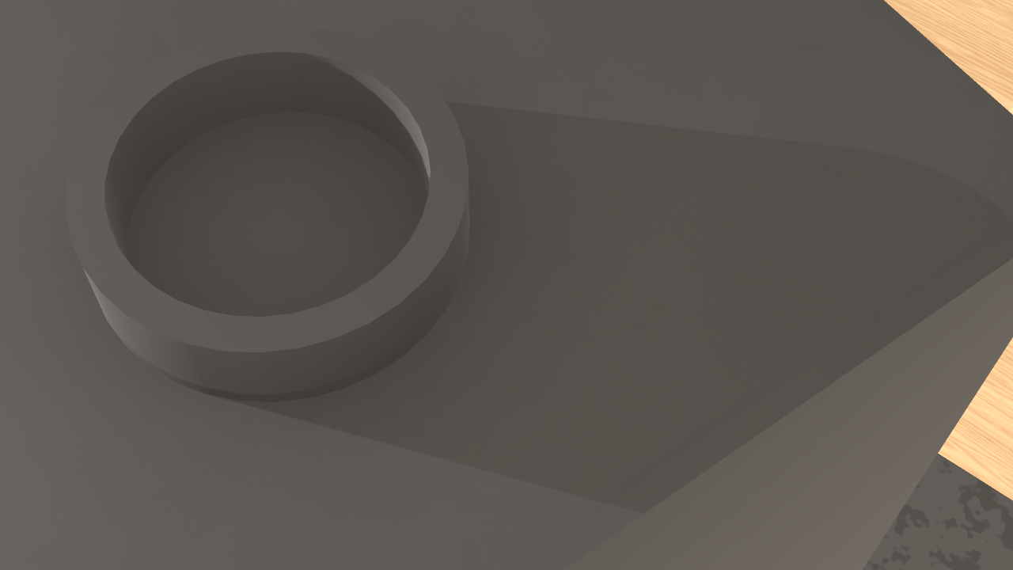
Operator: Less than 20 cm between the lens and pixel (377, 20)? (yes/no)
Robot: no
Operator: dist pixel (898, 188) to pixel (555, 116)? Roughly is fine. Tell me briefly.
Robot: distance from pixel (898, 188) to pixel (555, 116) is roughly 9 cm
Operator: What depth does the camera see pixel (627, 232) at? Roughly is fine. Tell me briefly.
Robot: Pixel (627, 232) is at a depth of 36 cm.
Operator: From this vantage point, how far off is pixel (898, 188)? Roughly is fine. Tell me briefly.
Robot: The image puts pixel (898, 188) at a depth of 37 cm.
